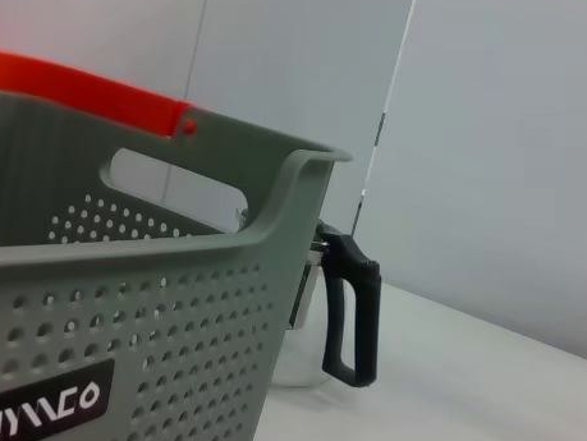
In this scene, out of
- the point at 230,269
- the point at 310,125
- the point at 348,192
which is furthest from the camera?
the point at 348,192

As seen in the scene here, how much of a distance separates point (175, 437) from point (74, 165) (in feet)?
0.742

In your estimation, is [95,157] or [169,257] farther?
[95,157]

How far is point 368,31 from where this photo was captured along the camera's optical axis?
87.1 cm

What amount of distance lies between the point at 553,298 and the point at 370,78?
1.082ft

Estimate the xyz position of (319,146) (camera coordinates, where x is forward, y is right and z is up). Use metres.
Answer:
(0.395, 0.013, 0.038)

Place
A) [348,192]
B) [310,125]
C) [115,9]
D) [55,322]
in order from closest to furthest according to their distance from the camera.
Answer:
[55,322]
[115,9]
[310,125]
[348,192]

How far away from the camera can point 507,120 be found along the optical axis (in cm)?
89.6

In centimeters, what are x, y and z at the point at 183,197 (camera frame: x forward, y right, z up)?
(69.7, -9.8, 2.1)

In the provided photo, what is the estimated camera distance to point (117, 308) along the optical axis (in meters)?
0.266

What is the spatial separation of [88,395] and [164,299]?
4.2 centimetres

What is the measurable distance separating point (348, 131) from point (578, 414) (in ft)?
1.316

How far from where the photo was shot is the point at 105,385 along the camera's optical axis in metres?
0.272

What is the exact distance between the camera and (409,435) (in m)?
0.555

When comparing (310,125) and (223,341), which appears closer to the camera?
(223,341)

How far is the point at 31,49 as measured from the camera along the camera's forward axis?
51.5cm

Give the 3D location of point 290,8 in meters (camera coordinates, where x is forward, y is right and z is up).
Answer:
(0.735, -0.002, 0.201)

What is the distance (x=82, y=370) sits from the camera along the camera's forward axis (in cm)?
26.1

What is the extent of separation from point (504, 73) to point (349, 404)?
1.575 ft

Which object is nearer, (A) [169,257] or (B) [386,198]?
(A) [169,257]

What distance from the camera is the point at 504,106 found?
0.896 meters

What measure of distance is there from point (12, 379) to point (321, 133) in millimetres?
646

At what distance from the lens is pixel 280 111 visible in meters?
0.778
